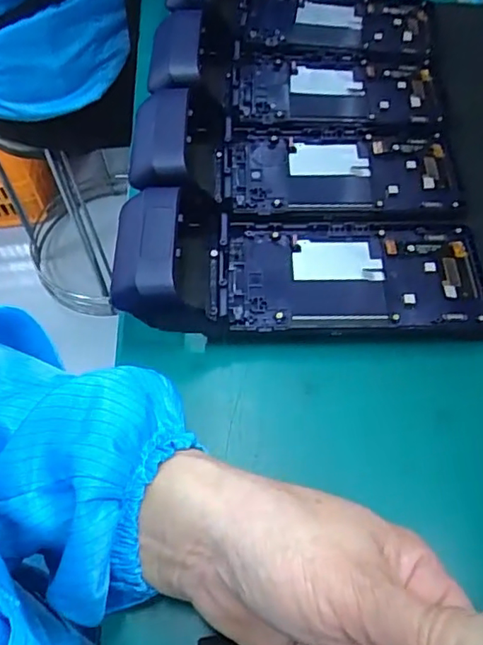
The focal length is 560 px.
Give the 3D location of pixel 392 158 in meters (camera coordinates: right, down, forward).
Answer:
(0.108, -0.117, 0.403)

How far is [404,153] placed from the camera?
406 millimetres

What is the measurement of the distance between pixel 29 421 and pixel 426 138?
1.093 ft

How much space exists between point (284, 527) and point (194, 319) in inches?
5.78

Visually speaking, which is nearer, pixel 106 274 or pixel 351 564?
pixel 351 564

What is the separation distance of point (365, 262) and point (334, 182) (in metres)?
0.071

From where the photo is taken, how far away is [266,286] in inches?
13.74

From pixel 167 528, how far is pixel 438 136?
33.6 centimetres

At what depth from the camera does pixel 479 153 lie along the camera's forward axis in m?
0.409

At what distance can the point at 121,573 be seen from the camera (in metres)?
0.246

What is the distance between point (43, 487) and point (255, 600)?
107mm

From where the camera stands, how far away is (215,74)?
17.45 inches

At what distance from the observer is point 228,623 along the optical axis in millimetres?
226

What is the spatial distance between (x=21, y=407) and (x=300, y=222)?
209 millimetres

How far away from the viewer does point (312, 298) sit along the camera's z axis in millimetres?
348

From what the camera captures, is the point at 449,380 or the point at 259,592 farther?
the point at 449,380

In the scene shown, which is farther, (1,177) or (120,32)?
(1,177)

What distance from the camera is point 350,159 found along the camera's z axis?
1.330 ft

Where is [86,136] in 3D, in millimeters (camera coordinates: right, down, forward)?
(-216, -259, 790)

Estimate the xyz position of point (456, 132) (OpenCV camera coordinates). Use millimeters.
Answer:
(160, -141, 419)

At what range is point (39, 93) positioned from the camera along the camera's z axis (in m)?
0.670

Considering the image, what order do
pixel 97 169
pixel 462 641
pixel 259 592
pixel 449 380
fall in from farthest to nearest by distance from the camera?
pixel 97 169, pixel 449 380, pixel 259 592, pixel 462 641

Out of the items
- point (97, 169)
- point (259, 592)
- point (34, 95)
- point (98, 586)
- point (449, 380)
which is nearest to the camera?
point (259, 592)
